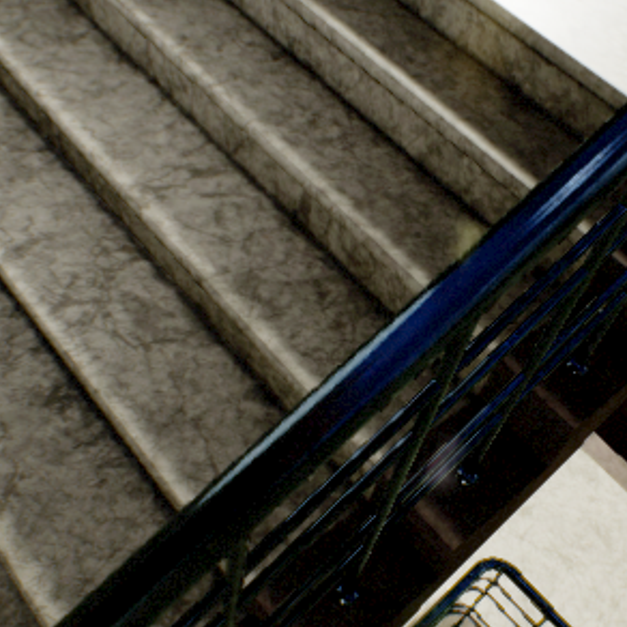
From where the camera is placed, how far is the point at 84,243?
76.9 inches

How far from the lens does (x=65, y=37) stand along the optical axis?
2.26 m

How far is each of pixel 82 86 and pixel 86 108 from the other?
0.33 feet

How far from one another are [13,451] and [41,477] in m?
0.09

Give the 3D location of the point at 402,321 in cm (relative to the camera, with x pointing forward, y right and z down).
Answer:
(68, 9, 1)

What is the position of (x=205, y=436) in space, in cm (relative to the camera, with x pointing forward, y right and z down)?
(160, -23, 28)

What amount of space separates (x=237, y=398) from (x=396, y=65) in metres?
0.93

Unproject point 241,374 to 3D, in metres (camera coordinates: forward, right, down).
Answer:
(1.73, -0.16, 0.15)

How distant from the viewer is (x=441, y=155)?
5.74ft

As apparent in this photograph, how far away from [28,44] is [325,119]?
0.92 m

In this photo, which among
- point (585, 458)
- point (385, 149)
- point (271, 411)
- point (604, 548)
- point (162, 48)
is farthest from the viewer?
point (585, 458)

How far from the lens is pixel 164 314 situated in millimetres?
1826

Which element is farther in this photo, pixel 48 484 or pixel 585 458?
pixel 585 458

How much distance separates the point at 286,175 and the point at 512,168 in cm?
58

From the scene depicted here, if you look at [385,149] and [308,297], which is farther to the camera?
[385,149]

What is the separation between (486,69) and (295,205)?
2.14ft

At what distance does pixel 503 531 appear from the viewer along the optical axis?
456 centimetres

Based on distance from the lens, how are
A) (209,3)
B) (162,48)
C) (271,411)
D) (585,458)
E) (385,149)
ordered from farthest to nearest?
(585,458) → (209,3) → (162,48) → (385,149) → (271,411)

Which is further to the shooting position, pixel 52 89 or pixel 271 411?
pixel 52 89

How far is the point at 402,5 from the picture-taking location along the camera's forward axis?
2.04 metres

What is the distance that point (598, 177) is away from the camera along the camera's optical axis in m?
0.68

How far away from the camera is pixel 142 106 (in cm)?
210

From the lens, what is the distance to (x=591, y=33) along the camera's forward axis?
1747 mm
